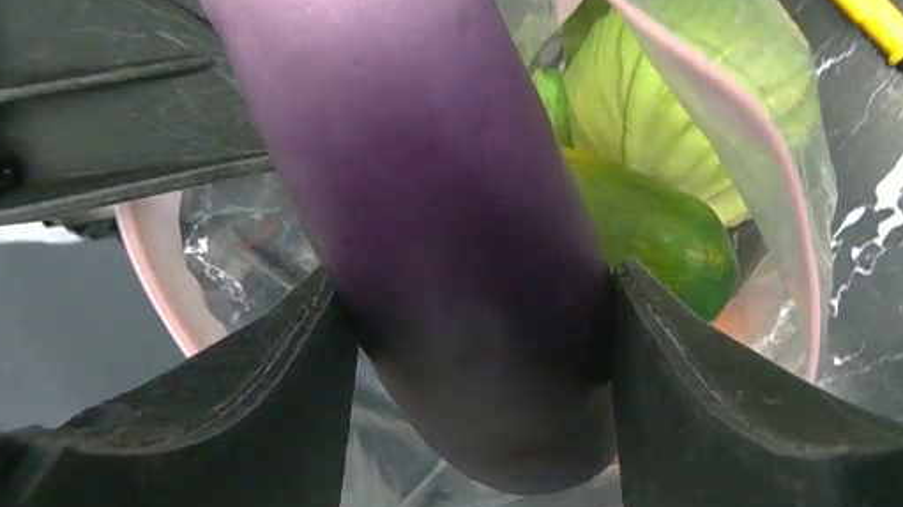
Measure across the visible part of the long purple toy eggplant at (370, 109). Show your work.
Actual span ~ 3.4 cm
Edges: (267, 148), (516, 56)
Span in pixels = sqrt((516 - 267)**2 + (148 - 56)**2) = 265 px
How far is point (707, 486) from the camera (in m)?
0.073
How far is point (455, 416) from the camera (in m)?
0.128
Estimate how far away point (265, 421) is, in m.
0.078
